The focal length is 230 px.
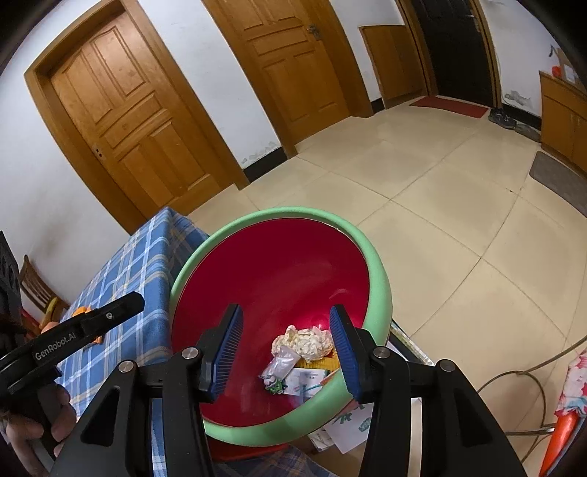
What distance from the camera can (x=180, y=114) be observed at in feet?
4.230

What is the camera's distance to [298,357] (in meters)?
0.340

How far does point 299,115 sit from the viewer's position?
1.680m

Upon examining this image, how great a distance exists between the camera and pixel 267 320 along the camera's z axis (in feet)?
1.203

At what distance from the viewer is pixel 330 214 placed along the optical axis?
21.7cm

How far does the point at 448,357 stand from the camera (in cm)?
46.2

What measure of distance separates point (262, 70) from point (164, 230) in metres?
1.684

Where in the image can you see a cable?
(520,372)

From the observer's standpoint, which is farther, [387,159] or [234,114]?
[234,114]

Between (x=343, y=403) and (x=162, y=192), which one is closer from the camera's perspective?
(x=343, y=403)

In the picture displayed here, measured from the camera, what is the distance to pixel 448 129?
1157 mm

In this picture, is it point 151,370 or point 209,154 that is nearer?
point 151,370

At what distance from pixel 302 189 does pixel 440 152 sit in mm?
891

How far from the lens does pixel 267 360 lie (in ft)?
1.198

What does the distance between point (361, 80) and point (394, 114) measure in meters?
0.422

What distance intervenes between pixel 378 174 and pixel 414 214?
373 mm

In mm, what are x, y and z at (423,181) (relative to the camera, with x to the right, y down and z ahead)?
(667, -346, 941)

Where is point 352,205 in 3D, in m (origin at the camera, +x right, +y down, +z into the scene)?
(0.300, -0.218, 1.031)

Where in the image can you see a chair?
(37, 290)
